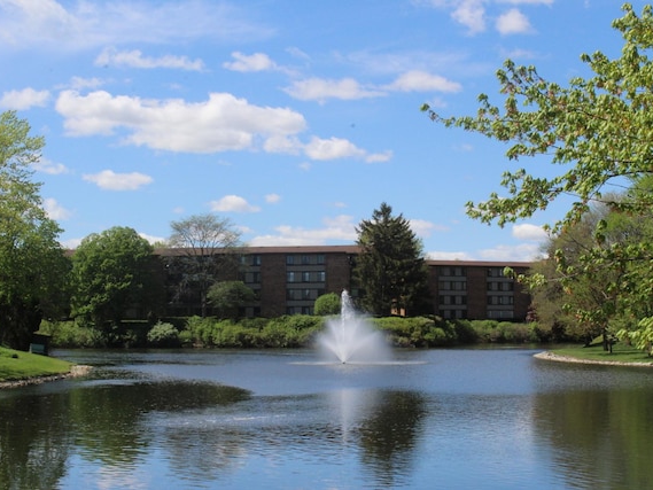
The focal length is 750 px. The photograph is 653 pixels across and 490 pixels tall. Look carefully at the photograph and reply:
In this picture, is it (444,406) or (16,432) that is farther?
(444,406)

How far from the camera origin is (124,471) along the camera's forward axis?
667 inches

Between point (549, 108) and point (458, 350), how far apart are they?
70.2 meters

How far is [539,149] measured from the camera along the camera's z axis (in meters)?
10.4

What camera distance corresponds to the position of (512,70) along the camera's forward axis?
10.7 metres

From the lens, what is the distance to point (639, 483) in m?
15.4

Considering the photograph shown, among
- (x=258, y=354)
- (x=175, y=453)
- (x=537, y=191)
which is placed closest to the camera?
(x=537, y=191)

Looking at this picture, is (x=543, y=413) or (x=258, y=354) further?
(x=258, y=354)

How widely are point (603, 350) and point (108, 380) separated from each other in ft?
142

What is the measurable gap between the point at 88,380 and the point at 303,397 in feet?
48.7

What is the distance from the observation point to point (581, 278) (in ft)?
35.7

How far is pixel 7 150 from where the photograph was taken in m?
40.0

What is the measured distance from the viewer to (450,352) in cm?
7324

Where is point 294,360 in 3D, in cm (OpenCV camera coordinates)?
(-261, 942, 6103)

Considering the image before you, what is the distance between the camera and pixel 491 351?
2982 inches

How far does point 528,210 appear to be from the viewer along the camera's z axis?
1006 cm

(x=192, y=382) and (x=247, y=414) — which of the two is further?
(x=192, y=382)

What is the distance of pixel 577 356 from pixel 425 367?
1746 cm

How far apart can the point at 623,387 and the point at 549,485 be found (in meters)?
22.9

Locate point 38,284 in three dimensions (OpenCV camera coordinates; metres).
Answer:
(-23.03, 3.12, 60.30)

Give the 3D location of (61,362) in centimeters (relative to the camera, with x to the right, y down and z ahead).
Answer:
(-1681, 742, 4782)

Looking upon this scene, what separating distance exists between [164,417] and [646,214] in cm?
1965

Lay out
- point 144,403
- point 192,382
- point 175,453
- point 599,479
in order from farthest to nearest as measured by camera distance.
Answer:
1. point 192,382
2. point 144,403
3. point 175,453
4. point 599,479
